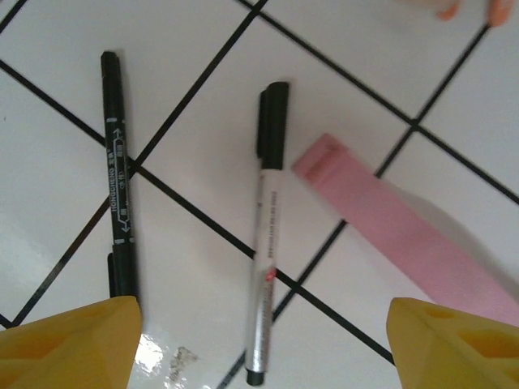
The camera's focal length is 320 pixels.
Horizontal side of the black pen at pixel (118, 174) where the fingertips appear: right
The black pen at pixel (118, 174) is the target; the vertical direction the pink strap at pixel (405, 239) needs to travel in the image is up.
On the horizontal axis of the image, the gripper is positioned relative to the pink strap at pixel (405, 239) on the left.
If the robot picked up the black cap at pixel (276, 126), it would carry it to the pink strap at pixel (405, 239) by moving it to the right in the frame.
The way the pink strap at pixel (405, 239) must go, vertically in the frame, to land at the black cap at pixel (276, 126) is up.
